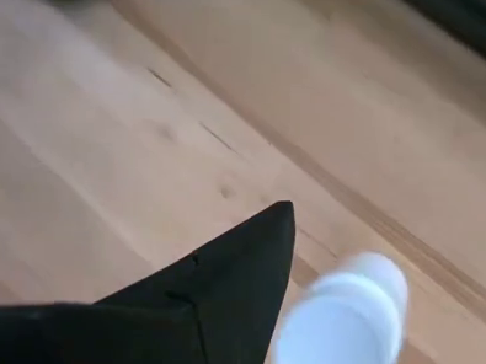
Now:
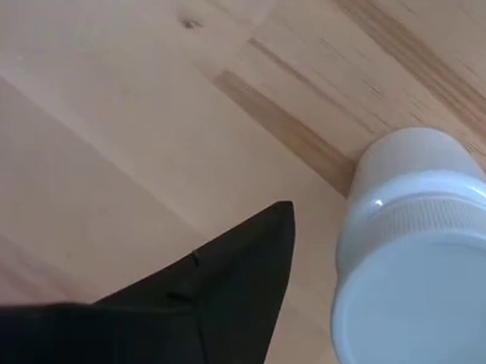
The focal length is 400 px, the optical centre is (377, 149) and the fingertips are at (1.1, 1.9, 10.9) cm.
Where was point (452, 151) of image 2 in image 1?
[377, 267]
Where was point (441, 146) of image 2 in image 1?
[371, 263]
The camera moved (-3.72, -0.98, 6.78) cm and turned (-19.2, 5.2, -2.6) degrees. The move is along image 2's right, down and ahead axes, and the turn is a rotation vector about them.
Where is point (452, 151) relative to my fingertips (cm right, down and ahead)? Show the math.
Same point in image 1: (377, 267)
Lens distortion: small
Corrected for the turn = (377, 267) rotated by (19.2, -5.2, 2.6) degrees = (339, 129)
Shift in x = 339 - 452 = -113 px
Pixels from centre = 339 - 377 = -38 px
Depth = (focal length * move right - pixels from centre * move ahead) / shift = (400 * (-3.72) - (-38) * 6.78) / (-113) = (-1488 - (-257.64)) / (-113) = -1230.36 / (-113) = 10.9 cm
Right of the camera = (x - centre x) * depth / focal length = (452 - 377) * 10.9 / 400 = 2.0 cm
Down from the camera = (y - centre y) * depth / focal length = (151 - 149) * 10.9 / 400 = 0.1 cm
Offset = (right, down, depth) - fingertips = (2.0, 0.1, 10.9) - (1.1, 1.9, 10.9) = (0.9, -1.8, 0.0) cm
Would closing now pinch that exact spot? maybe
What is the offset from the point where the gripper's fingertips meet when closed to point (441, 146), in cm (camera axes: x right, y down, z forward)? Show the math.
Same point in image 1: (371, 263)
Lens distortion: small
Corrected for the turn = (371, 263) rotated by (19.2, -5.2, 2.6) degrees = (333, 125)
Shift in x = 333 - 441 = -108 px
Pixels from centre = 333 - 377 = -44 px
Depth = (focal length * move right - pixels from centre * move ahead) / shift = (400 * (-3.72) - (-44) * 6.78) / (-108) = (-1488 - (-298.32)) / (-108) = -1189.68 / (-108) = 11.0 cm
Right of the camera = (x - centre x) * depth / focal length = (441 - 377) * 11.0 / 400 = 1.8 cm
Down from the camera = (y - centre y) * depth / focal length = (146 - 149) * 11.0 / 400 = -0.1 cm
Offset = (right, down, depth) - fingertips = (1.8, -0.1, 11.0) - (1.1, 1.9, 10.9) = (0.7, -2.0, 0.1) cm
Would closing now pinch that exact spot? maybe
